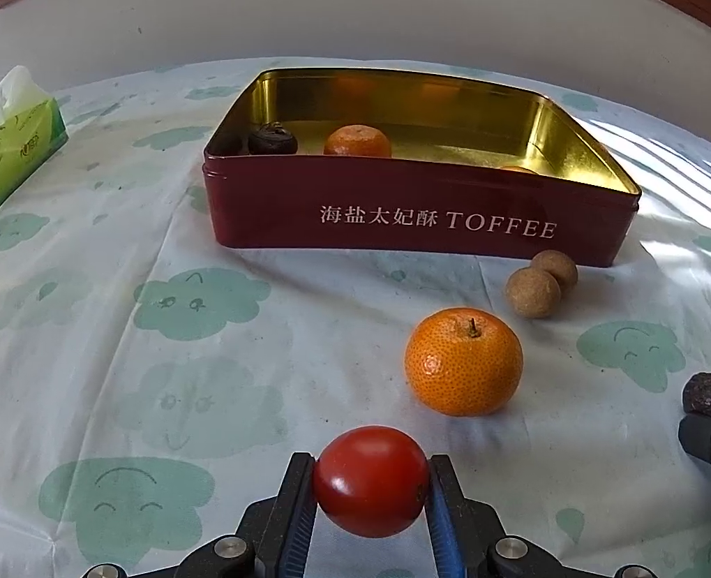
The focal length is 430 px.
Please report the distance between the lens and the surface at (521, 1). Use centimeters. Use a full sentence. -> In camera coordinates, the surface at (521, 1) has a depth of 54.9 cm.
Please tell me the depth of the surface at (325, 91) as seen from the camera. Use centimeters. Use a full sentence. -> The distance between the lens and the surface at (325, 91) is 32.8 cm.
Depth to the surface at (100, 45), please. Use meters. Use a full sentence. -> The surface at (100, 45) sits 0.588 m from the camera.
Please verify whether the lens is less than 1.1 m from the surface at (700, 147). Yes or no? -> yes
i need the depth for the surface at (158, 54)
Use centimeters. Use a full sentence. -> Seen from the camera, the surface at (158, 54) lies at a depth of 61.5 cm.
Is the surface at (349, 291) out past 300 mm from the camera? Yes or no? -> no
